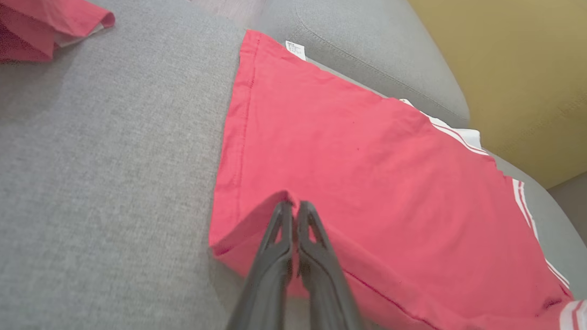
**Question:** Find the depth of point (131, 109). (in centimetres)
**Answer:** ~18.0 cm.

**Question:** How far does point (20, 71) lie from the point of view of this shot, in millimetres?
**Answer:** ~161 mm.

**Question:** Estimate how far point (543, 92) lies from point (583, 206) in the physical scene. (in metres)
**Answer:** ~0.372 m.

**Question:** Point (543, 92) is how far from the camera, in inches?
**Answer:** ~23.8 in.

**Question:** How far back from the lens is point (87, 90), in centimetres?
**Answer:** ~17.4 cm.

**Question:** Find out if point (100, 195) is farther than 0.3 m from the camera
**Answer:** No.

